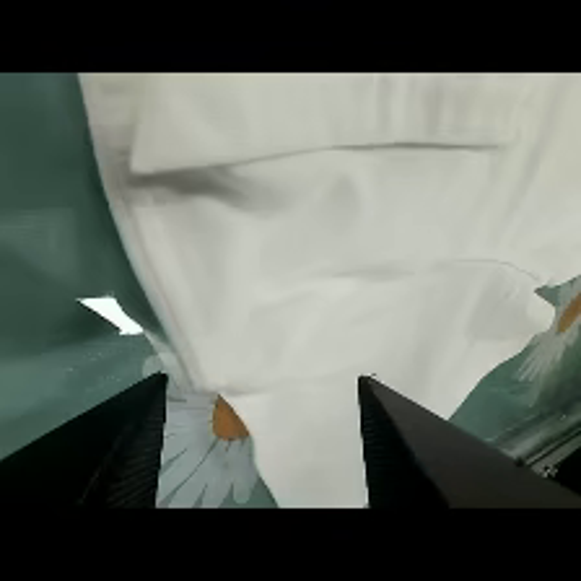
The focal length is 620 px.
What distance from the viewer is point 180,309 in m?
0.180

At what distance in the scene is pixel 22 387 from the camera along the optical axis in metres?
0.159

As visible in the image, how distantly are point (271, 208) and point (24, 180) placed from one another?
0.074 m

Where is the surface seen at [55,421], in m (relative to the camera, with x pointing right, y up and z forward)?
(-0.060, -0.034, 0.174)

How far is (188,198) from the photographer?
163mm

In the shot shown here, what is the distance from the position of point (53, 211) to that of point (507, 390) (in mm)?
387

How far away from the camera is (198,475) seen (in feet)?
0.763

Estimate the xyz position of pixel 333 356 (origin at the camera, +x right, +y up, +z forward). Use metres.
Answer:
(0.025, -0.023, 0.251)

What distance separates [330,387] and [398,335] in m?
0.043

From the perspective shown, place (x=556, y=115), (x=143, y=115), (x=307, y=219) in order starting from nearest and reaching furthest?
(x=143, y=115)
(x=307, y=219)
(x=556, y=115)

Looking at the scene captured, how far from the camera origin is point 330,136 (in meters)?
0.187

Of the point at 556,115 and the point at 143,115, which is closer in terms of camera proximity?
the point at 143,115

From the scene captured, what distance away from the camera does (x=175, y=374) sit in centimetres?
19.2

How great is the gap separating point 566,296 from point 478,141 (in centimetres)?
22.0

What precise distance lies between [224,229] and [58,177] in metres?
0.052

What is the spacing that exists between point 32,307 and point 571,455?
2.185ft

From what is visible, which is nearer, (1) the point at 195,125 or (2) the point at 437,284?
(1) the point at 195,125

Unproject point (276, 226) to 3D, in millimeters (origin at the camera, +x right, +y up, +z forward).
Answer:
(2, 22, 191)

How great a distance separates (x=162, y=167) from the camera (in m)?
0.153

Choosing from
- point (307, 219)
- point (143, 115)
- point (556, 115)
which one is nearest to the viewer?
point (143, 115)

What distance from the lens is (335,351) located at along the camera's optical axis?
25.1 centimetres

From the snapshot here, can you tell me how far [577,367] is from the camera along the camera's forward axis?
546 millimetres

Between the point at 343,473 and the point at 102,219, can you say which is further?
the point at 343,473
